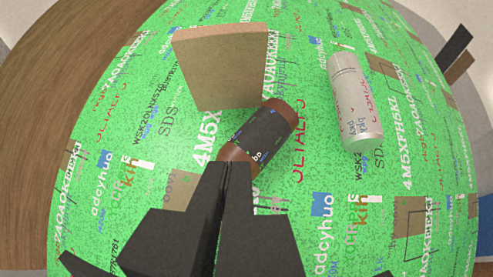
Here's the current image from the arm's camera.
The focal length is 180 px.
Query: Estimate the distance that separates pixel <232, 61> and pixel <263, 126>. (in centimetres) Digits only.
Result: 6.6
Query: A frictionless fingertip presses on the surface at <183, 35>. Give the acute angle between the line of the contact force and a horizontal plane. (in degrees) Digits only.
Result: 89
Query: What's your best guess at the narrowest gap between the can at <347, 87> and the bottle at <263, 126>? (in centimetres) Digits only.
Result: 5.2
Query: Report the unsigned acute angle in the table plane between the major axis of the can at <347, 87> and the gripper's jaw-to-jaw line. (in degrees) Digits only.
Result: 86
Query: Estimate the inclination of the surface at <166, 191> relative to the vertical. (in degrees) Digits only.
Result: 90
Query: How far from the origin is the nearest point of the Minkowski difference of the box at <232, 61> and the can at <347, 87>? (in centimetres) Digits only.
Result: 9.3
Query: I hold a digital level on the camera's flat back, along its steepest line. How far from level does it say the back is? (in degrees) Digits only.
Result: 24
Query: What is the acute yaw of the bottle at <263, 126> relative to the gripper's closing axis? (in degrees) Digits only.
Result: 50
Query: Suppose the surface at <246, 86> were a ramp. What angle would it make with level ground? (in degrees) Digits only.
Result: 90
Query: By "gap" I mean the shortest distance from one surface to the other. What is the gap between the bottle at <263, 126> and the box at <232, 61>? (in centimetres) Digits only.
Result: 0.9
